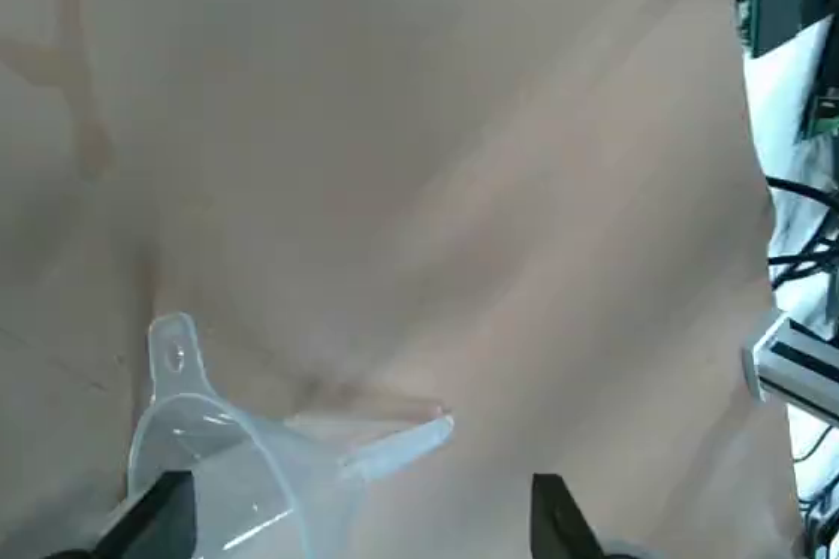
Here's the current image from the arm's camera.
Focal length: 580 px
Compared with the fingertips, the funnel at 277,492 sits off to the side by 40 millimeters to the left.
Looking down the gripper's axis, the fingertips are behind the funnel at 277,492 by 67 millimeters.
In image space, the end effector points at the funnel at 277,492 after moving down.
